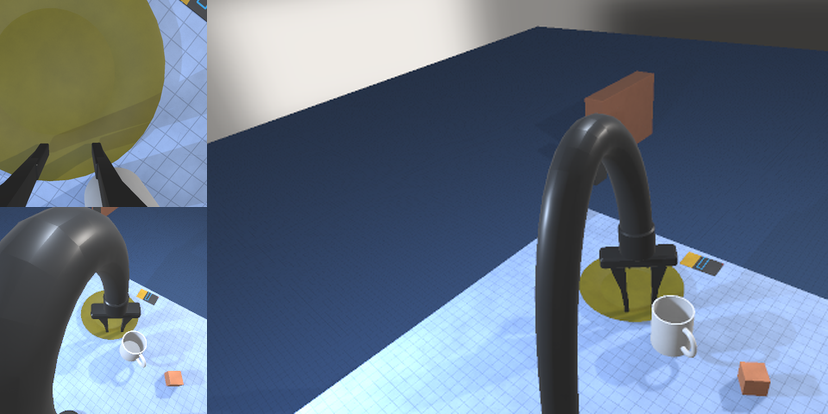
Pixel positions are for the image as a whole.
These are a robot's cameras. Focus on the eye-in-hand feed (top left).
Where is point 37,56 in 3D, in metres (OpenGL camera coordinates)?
(-0.069, 0.049, -0.136)

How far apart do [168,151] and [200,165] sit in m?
0.048

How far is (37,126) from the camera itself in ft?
0.477

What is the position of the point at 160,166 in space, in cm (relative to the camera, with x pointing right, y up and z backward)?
(7.0, -7.9, -19.0)

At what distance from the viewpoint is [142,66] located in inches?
6.08

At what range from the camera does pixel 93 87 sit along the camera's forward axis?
0.504ft

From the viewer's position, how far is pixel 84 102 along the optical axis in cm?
15.4

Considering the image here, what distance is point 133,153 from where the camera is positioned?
0.180 meters

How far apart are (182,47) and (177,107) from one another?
68 mm

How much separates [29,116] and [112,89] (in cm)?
9.6

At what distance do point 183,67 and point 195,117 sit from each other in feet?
0.207

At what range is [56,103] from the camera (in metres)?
0.147

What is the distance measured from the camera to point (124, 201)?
7.2cm

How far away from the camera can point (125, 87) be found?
0.516 ft

